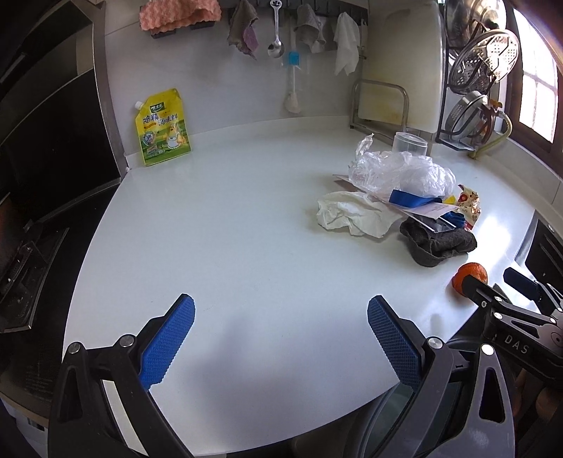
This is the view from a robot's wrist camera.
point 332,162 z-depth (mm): 376
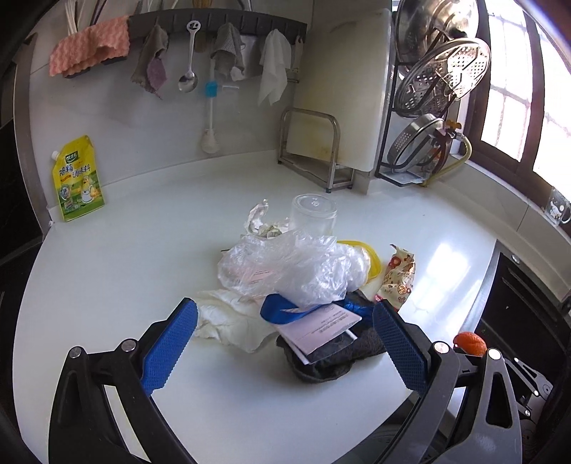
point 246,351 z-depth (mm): 182
